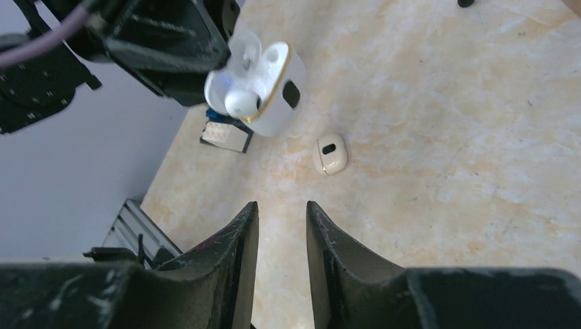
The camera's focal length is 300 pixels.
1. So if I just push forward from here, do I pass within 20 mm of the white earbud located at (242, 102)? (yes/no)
no
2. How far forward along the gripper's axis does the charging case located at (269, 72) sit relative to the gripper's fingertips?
7.0 cm
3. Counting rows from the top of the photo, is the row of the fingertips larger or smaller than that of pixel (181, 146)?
larger
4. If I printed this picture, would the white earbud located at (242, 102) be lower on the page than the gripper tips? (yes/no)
no
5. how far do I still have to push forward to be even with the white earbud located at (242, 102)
4.3 cm
